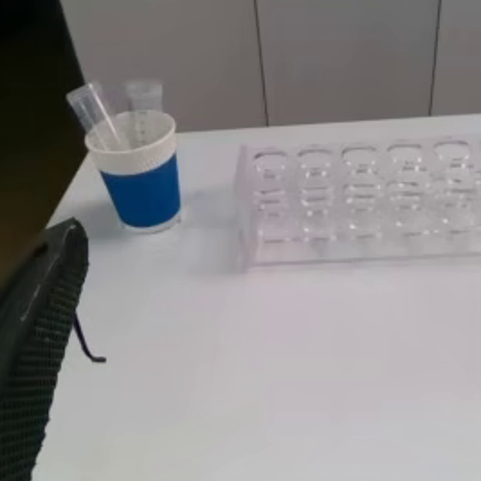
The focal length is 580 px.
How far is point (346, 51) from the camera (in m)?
1.314
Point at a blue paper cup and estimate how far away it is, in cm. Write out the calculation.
Pixel: (139, 172)
Edges: (128, 112), (137, 229)
Span in pixels = sqrt((137 - 128)^2 + (229 - 112)^2) = 117 px
Physical span: about 10.3 cm
Distance = focal length * physical span / span in pixels = 580 * 10.3 / 117 = 51.1 cm
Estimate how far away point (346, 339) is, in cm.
41.5
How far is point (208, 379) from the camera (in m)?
0.404
